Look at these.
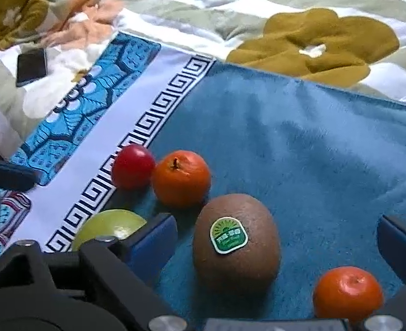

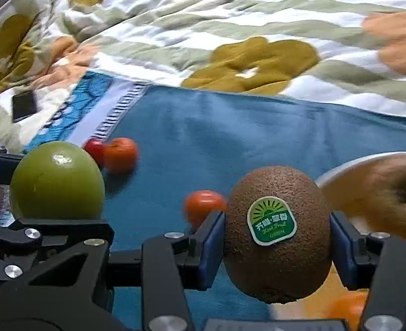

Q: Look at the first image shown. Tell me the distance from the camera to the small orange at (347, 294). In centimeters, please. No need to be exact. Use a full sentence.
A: The small orange at (347, 294) appears at a camera distance of 17 centimeters.
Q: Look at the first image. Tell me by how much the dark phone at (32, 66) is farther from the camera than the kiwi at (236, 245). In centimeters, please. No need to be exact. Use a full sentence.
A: The distance from the camera to the dark phone at (32, 66) exceeds that to the kiwi at (236, 245) by 61 centimeters.
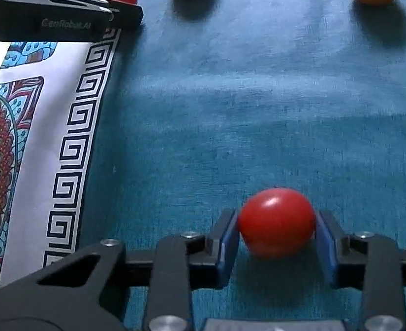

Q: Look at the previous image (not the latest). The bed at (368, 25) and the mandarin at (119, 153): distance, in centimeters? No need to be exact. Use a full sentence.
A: The Euclidean distance from the bed at (368, 25) to the mandarin at (119, 153) measures 67 centimeters.
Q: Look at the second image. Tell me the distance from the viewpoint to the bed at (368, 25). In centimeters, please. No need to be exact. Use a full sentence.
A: Measured from the camera, the bed at (368, 25) is 75 centimeters away.
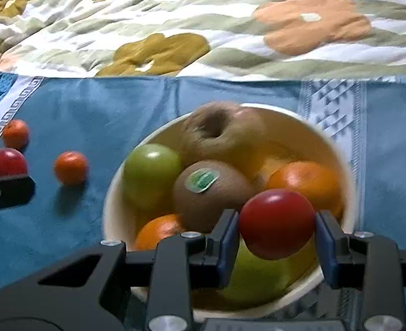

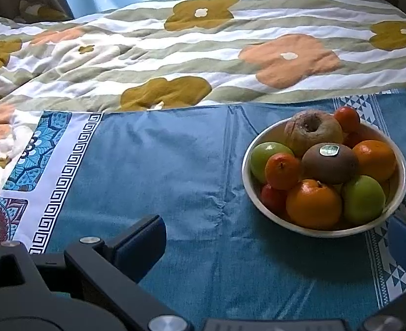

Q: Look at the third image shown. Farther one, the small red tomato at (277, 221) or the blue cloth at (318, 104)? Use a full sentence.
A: Measured from the camera, the farther of the small red tomato at (277, 221) and the blue cloth at (318, 104) is the blue cloth.
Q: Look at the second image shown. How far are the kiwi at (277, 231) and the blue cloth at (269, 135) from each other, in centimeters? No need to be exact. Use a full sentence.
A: From the kiwi at (277, 231) to the blue cloth at (269, 135) it is 26 centimeters.
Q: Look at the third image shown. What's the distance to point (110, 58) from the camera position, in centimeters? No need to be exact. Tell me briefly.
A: The camera's distance to point (110, 58) comes out to 25 centimeters.
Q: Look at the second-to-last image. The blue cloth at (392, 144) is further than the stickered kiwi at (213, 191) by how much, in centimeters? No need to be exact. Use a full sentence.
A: The extra depth of the blue cloth at (392, 144) over the stickered kiwi at (213, 191) is 7 centimeters.
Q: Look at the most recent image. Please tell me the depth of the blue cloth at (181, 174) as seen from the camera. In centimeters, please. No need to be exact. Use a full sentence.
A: Seen from the camera, the blue cloth at (181, 174) lies at a depth of 50 centimeters.
